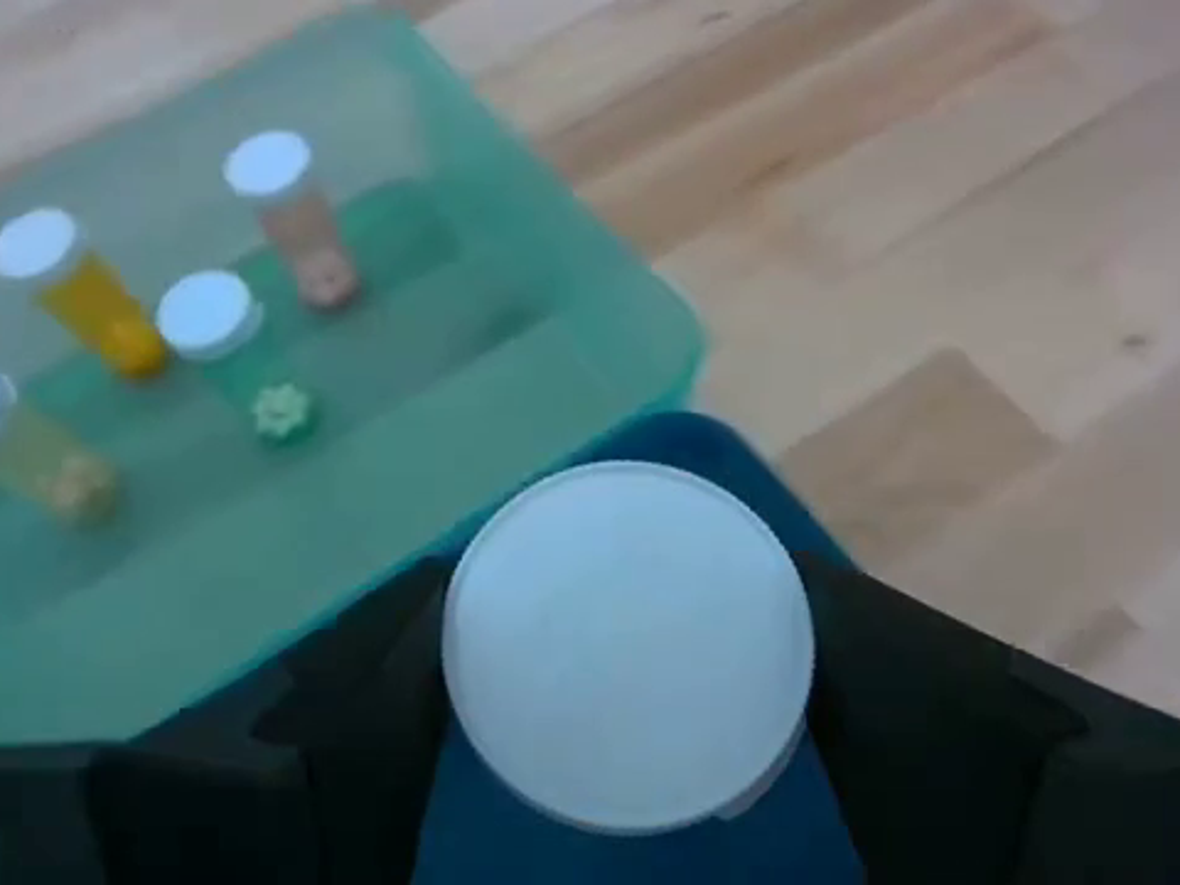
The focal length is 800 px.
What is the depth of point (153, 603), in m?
0.254
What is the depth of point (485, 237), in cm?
31.0
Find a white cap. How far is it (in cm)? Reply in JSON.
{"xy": [628, 618], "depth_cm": 10.0}
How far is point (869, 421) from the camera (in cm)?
26.3
